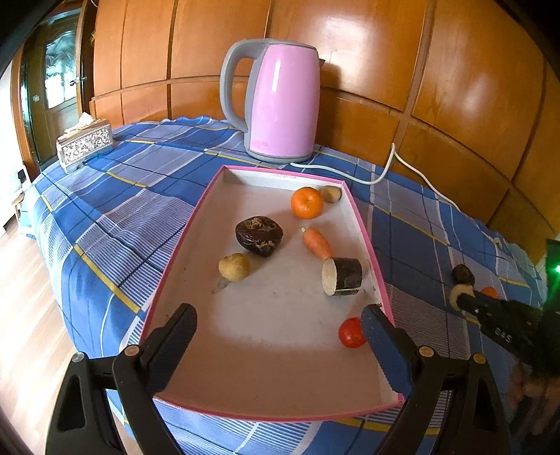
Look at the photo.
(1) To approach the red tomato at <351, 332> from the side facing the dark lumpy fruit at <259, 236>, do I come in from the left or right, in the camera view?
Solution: Left
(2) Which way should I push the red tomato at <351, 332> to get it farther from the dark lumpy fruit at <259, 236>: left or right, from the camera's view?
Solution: Right
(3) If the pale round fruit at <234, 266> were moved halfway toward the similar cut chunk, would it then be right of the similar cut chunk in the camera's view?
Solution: No
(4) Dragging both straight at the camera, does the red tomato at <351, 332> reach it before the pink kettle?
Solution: Yes
